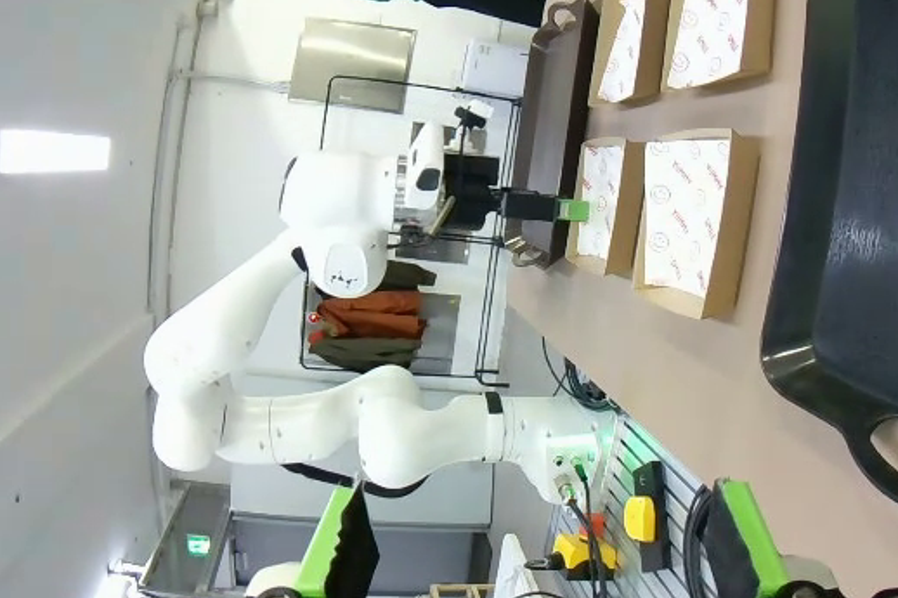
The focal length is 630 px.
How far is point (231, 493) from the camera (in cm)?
465.3
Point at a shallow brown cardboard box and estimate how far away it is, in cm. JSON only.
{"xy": [718, 300], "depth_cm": 46.6}
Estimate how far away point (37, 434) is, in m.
2.230
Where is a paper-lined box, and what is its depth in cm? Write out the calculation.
Position in the image: (611, 170)
Edges: (597, 272), (618, 137)
Size in pixels = sqrt((618 - 597)**2 + (272 - 137)**2) = 137 px
Actual size ~ 15.3 cm
Depth = focal length * actual size / size in pixels = 630 * 15.3 / 137 = 70.4 cm
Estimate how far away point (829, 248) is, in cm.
35.3
